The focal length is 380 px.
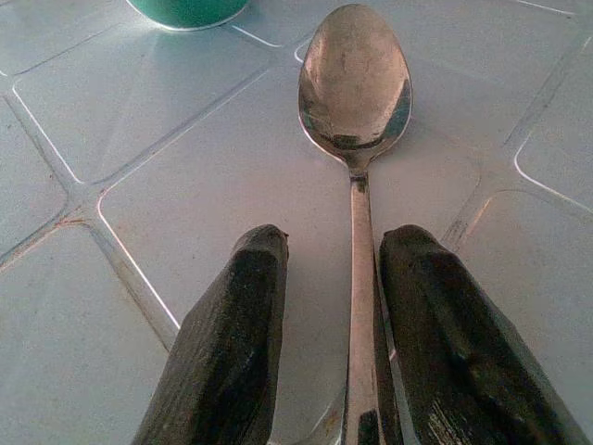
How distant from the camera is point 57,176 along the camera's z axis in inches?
5.37

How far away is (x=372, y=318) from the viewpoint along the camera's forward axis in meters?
0.09

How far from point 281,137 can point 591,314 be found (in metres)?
0.11

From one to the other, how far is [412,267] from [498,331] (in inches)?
0.84

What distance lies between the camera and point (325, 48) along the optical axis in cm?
13.5

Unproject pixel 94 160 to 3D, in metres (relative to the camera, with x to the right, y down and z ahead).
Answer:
(-0.077, -0.020, 0.140)

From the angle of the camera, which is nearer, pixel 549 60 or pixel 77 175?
pixel 77 175

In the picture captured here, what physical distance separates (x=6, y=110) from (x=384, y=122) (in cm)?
16.4

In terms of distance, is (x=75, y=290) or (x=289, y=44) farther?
(x=289, y=44)

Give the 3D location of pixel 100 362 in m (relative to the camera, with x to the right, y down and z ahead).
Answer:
(-0.050, 0.038, 0.094)

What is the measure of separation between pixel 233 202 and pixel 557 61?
0.483ft

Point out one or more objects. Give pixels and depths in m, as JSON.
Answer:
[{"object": "metal spoon", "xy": [354, 83], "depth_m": 0.133}]

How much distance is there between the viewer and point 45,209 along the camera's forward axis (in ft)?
0.42

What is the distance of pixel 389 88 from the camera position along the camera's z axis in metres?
0.13

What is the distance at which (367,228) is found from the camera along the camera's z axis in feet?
0.35

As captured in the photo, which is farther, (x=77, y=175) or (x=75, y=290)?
(x=77, y=175)

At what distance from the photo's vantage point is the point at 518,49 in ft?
0.54

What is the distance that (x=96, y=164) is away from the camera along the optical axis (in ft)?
0.46
